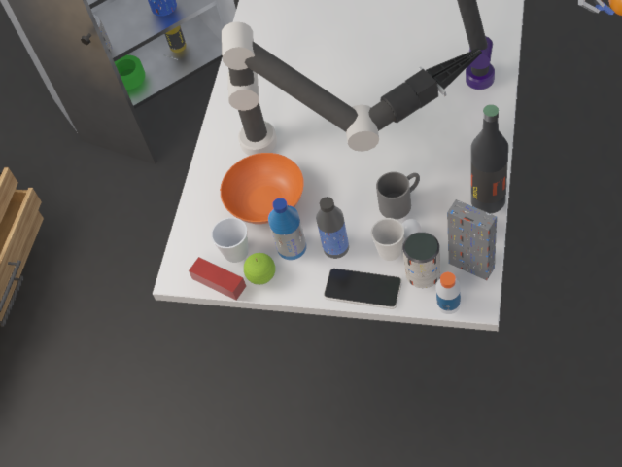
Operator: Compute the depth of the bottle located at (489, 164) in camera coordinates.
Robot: Roughly 1.95 m
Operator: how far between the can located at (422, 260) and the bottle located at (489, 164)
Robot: Roughly 0.24 m
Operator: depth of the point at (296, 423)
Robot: Roughly 2.54 m
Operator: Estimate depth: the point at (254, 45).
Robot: Roughly 2.00 m
